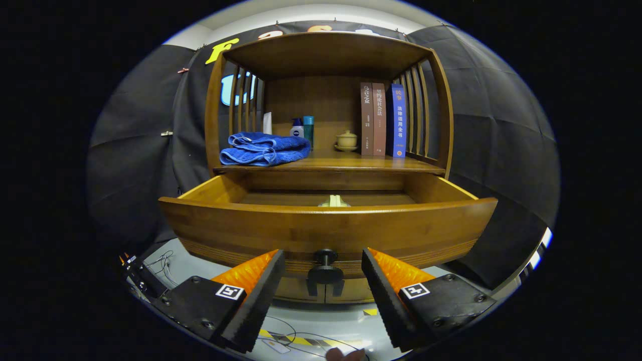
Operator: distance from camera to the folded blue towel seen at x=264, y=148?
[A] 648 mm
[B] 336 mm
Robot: B
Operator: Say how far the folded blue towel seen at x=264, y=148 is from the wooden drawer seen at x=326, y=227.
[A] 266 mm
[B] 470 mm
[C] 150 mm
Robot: A
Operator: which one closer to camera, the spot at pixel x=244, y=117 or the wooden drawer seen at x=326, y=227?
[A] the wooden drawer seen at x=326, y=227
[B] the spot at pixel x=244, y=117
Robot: A
